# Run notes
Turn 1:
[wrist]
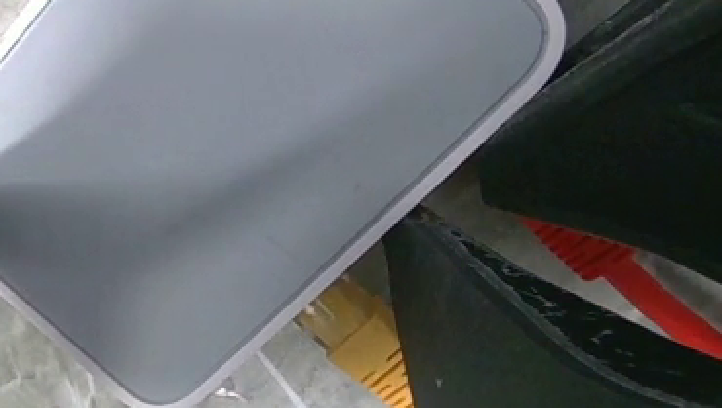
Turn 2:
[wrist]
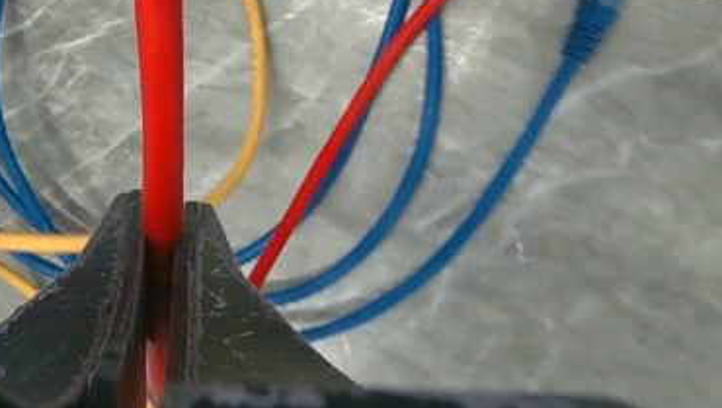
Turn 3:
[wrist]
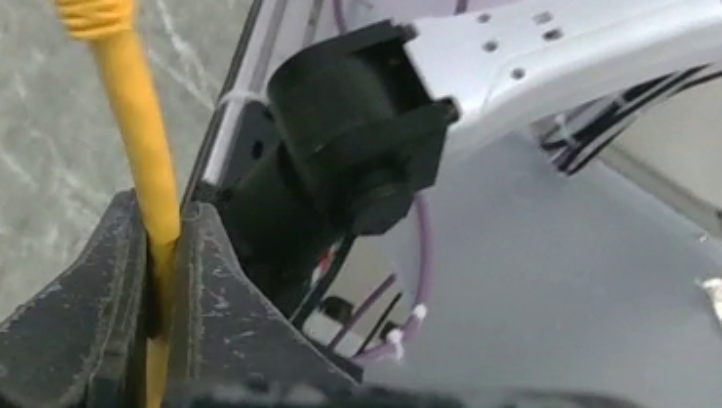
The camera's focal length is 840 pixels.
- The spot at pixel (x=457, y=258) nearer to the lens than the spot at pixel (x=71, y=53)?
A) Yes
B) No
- B
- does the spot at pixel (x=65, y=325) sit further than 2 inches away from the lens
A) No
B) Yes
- B
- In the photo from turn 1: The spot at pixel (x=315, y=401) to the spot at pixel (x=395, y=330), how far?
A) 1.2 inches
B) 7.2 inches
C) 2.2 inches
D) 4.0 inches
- A
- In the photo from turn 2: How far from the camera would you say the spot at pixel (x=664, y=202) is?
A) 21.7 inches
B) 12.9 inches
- B
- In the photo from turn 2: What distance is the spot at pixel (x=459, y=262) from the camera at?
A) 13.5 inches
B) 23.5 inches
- A
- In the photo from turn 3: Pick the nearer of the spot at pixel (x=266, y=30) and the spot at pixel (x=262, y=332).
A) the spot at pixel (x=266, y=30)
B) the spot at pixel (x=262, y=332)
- B
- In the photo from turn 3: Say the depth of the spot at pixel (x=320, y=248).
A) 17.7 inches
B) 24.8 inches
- A
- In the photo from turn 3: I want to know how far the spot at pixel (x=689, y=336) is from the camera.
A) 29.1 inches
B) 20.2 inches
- A
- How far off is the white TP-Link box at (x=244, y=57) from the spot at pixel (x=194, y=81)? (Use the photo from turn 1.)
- 0.4 inches
